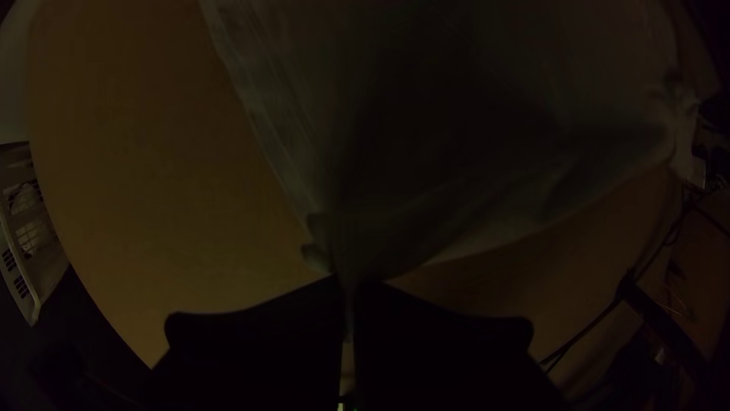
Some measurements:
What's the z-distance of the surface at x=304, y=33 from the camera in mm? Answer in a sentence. It's about 116 millimeters away.
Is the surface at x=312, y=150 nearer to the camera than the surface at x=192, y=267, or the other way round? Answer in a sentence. The surface at x=312, y=150 is closer to the camera.
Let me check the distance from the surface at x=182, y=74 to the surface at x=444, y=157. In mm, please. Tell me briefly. ~160 millimeters
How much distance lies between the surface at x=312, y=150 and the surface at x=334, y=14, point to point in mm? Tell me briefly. ~77 millimeters
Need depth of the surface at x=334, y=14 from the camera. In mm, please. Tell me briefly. 109 millimeters, roughly.
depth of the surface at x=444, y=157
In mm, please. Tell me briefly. Somewhere near 126 millimeters.
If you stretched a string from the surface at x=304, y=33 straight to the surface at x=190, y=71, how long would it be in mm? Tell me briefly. 72 millimeters or so.
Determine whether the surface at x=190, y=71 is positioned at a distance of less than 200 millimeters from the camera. yes
